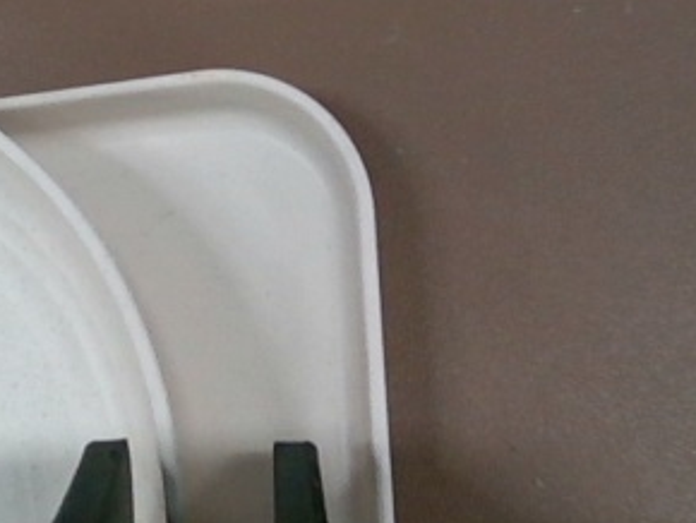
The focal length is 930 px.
Depth estimate for the spot at column 644, row 397, please. Roughly is fine. Write numbers in words. Seventeen centimetres
Report the depth value at the spot at column 421, row 488. Roughly is fine. Write numbers in words. Eighteen centimetres
Tell me how far into the scene the spot at column 610, row 5 sits, measured from the camera. Roughly is fine. Write numbers in words. Nineteen centimetres
